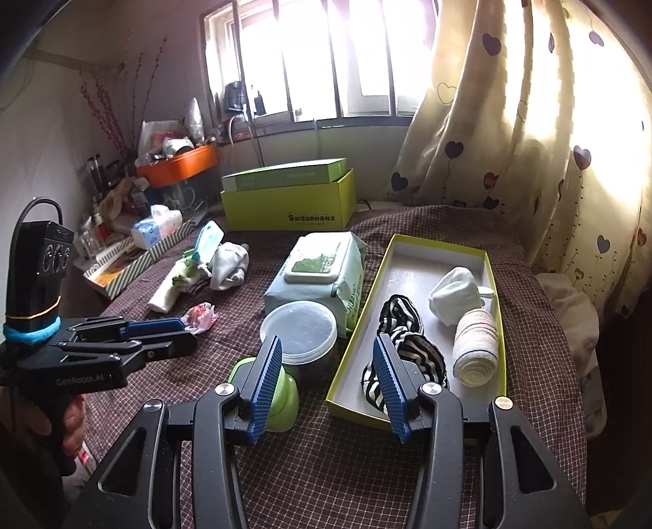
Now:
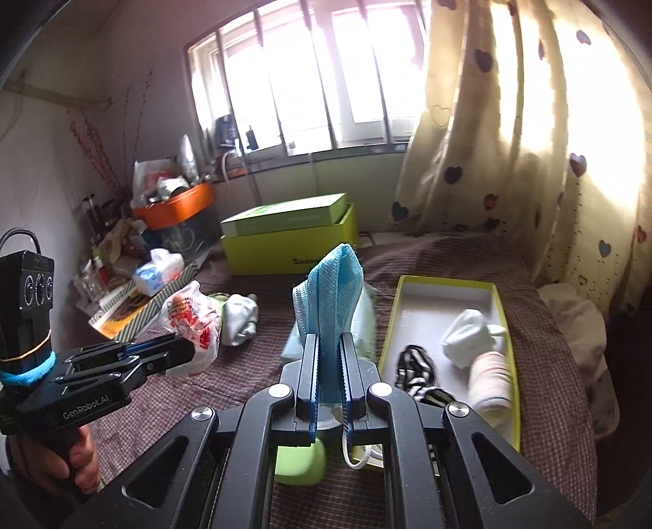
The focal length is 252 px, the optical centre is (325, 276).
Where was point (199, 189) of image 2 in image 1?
[204, 149]
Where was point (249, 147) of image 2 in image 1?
[256, 112]
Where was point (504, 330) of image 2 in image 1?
[494, 293]
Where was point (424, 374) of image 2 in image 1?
[407, 323]
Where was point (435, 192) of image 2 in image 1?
[435, 165]
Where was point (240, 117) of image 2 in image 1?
[250, 84]
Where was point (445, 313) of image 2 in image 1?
[435, 274]
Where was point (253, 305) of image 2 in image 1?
[244, 252]
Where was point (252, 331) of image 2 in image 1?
[240, 276]
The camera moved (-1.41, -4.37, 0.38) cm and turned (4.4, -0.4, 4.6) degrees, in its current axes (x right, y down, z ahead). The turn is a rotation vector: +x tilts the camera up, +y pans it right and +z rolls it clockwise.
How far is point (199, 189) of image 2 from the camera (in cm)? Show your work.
In image 1: (204, 149)
Lens distortion: too large to triangulate
Estimated depth ≈ 67.2 cm
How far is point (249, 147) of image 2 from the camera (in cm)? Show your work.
In image 1: (256, 112)
Lens distortion: too large to triangulate
Estimated depth ≈ 66.2 cm
